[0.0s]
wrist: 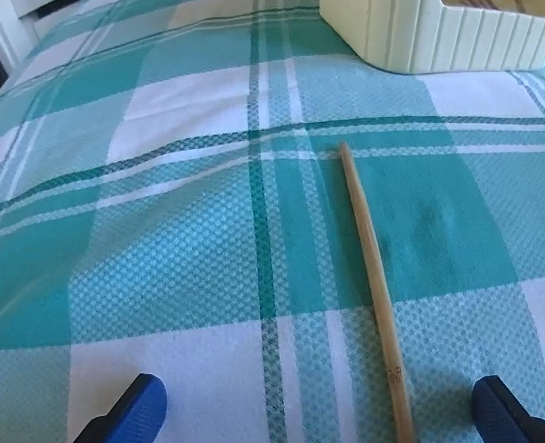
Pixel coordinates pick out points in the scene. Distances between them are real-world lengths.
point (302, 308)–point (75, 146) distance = 0.170 metres
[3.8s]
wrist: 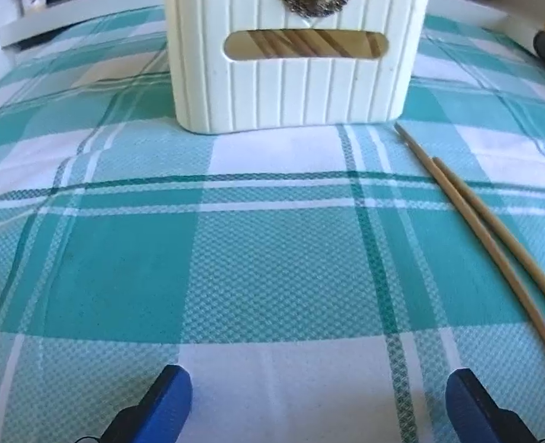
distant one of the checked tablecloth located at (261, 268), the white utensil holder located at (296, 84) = the white utensil holder
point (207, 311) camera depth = 0.137 metres
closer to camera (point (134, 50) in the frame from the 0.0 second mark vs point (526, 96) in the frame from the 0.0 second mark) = point (526, 96) in the frame from the 0.0 second mark
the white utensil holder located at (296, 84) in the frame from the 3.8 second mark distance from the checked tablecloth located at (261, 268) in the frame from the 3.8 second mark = 0.122 metres
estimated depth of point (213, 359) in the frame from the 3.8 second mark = 0.123 metres
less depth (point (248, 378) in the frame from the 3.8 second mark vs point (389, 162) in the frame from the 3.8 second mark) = point (248, 378) in the frame from the 3.8 second mark
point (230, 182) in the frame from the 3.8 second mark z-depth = 0.193 metres
